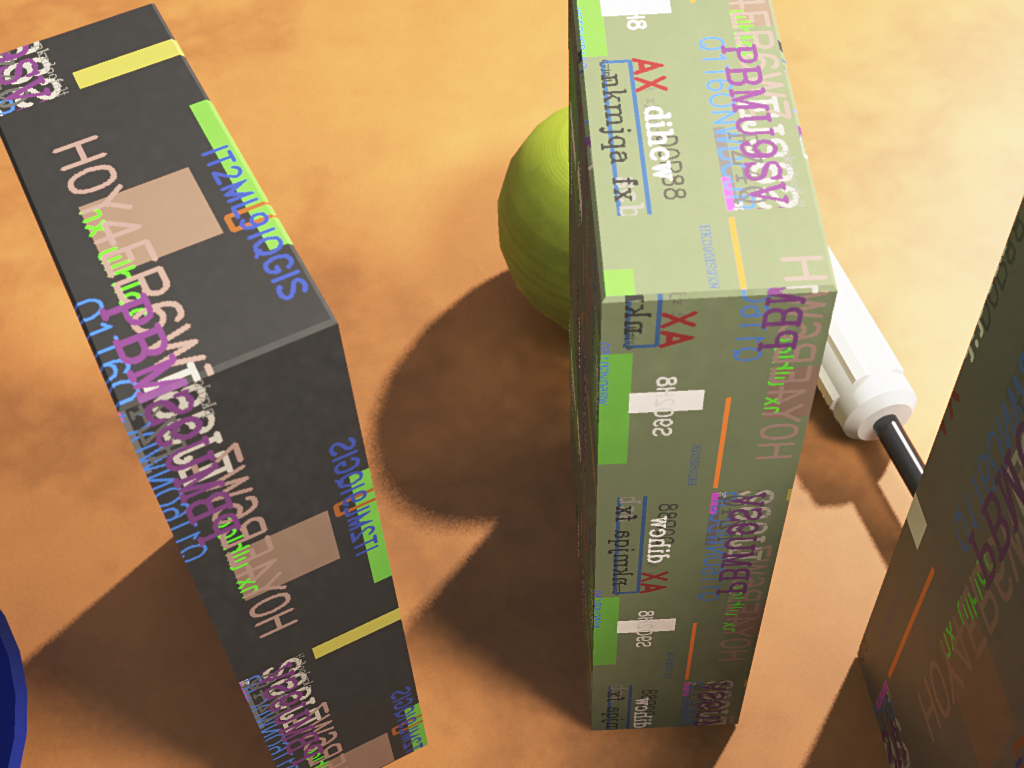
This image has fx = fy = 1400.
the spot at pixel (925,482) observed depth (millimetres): 311
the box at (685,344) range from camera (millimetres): 242
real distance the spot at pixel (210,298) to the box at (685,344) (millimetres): 81
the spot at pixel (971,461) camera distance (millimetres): 282
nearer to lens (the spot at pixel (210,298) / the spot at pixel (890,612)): spot at pixel (210,298)
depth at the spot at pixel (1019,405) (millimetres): 255
